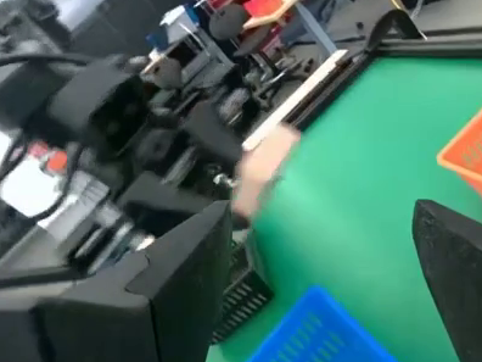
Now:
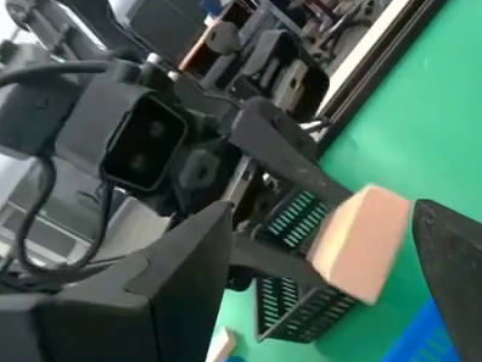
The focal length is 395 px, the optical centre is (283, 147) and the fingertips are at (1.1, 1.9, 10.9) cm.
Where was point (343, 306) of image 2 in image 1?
[257, 302]
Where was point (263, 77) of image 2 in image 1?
[212, 97]
